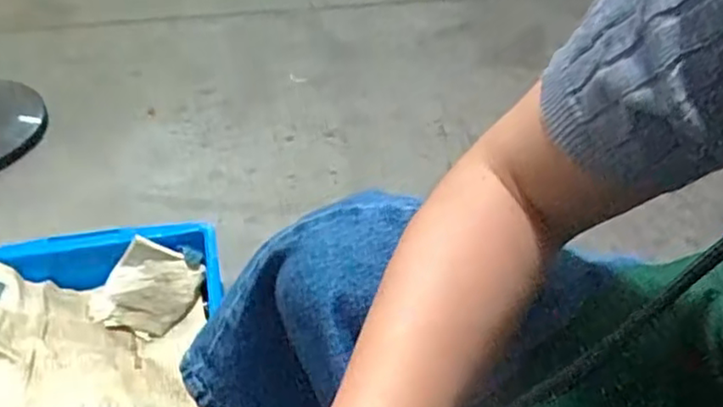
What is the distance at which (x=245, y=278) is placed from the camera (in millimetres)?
450

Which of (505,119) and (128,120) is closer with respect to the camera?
(505,119)

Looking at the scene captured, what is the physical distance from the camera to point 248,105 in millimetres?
1379

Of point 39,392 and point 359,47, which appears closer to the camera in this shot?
point 39,392

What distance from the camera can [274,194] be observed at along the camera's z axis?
116.6 cm

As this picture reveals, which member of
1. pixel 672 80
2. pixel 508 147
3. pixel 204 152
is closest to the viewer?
pixel 672 80

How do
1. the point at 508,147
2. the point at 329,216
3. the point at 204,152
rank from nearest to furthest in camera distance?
the point at 508,147 < the point at 329,216 < the point at 204,152

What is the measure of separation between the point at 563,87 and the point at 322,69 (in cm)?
115.1

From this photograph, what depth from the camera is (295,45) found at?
1.561 metres

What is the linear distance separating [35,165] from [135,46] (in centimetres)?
43.2

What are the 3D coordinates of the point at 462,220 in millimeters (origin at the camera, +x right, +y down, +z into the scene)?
(52, 9, 347)

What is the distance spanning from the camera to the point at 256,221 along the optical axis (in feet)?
3.625

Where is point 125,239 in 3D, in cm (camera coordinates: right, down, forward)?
(-32.7, 5.0, 92.7)

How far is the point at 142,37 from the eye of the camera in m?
1.538

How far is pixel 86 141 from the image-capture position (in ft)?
4.172

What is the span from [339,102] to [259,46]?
22.9 cm

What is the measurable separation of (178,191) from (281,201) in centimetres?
18.6

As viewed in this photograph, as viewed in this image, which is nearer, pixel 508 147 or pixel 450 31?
pixel 508 147

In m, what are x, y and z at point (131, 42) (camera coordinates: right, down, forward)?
(-0.522, -0.366, 1.525)

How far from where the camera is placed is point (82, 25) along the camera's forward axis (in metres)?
1.613

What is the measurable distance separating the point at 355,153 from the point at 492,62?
0.495m

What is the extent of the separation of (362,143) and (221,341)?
2.784 feet

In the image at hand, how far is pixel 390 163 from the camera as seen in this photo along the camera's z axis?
122.7 cm
